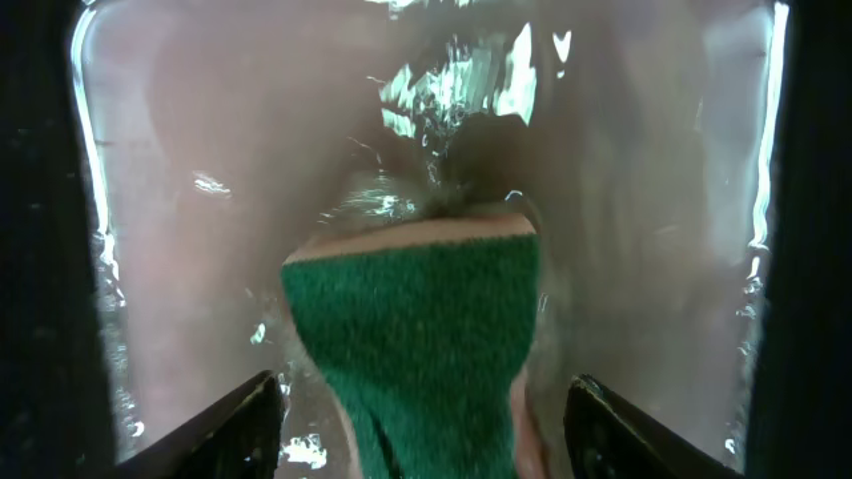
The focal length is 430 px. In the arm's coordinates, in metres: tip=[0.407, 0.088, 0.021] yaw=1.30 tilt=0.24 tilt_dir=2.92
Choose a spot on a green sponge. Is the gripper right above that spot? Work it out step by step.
Green sponge: pixel (416, 314)
Going straight down, the gripper lands at: (421, 396)
Offset right in the image: about -0.001 m
Offset up in the image: about 0.021 m
Image right, in the arm's axes = (cos(yaw), sin(yaw)) = (cos(1.30), sin(1.30)) = (0.267, 0.964)
Image up, in the arm's axes = (-sin(yaw), cos(yaw)) = (-0.964, 0.267)
Move = offset right * image right + offset up * image up = -0.001 * (0.267, 0.964) + 0.021 * (-0.964, 0.267) = (-0.021, 0.005) m
Goal = tip + move = (0.407, 0.088) + (-0.021, 0.005) = (0.386, 0.093) m
Length of the move = sqrt((-0.021)^2 + 0.005^2) = 0.022 m
Lined up (within 0.02 m)? 0.022 >= 0.02, so no
